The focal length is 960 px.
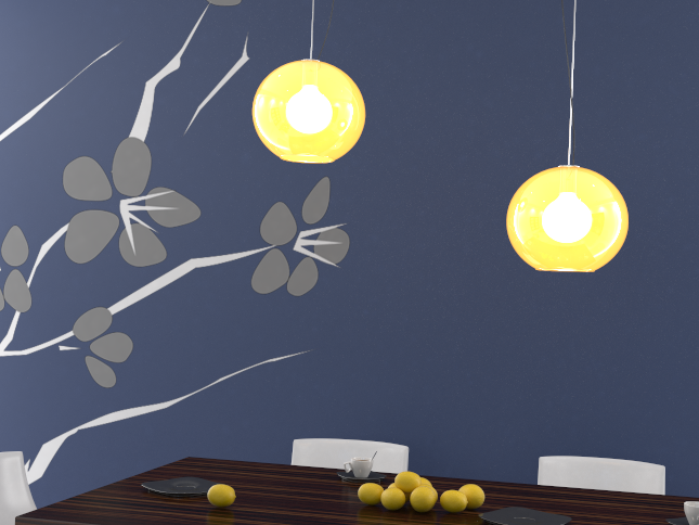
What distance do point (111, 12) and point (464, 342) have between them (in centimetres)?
246

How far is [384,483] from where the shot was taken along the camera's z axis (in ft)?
10.9

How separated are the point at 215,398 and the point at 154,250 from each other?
0.81 m

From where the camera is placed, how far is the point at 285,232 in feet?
15.4

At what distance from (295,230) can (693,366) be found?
6.38ft

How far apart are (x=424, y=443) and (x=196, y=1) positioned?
2.45 metres

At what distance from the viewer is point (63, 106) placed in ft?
16.6

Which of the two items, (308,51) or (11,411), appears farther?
(11,411)

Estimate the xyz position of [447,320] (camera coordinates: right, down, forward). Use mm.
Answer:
(456, 271, 4465)

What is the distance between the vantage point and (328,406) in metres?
4.60

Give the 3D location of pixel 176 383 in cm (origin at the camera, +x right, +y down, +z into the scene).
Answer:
(-86, 60, 481)

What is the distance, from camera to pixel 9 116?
5125 mm

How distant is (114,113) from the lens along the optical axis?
4.97m

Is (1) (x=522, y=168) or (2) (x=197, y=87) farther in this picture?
(2) (x=197, y=87)

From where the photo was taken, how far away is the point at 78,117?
16.5 feet

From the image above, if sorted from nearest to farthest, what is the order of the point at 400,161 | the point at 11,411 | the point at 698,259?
the point at 698,259 < the point at 400,161 < the point at 11,411

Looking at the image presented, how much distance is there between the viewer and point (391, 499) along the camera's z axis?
112 inches

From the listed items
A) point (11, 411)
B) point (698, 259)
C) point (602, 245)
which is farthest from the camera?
point (11, 411)

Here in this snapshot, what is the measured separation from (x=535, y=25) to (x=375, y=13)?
2.51 ft

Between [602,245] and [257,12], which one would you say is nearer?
[602,245]

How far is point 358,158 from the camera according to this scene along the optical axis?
4619mm

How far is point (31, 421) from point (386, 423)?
1.88m

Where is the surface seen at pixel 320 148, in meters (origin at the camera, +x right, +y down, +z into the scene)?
(-0.09, -0.35, 2.97)
